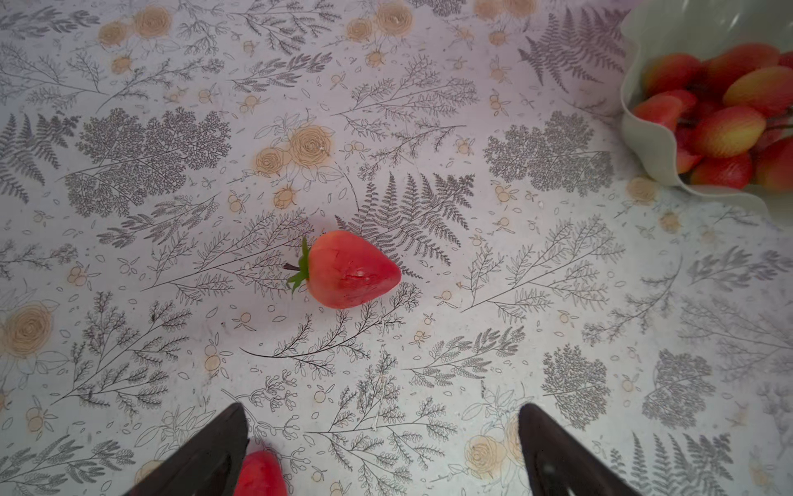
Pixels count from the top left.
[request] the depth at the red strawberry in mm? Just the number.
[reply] 198
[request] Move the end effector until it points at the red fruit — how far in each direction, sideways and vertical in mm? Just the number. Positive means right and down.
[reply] (-89, +128)
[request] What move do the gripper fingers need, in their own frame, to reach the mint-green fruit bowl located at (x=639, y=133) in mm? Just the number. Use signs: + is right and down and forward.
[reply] (+220, -71, +192)
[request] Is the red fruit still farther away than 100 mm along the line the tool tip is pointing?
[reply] No
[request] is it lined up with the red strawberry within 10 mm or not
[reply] No
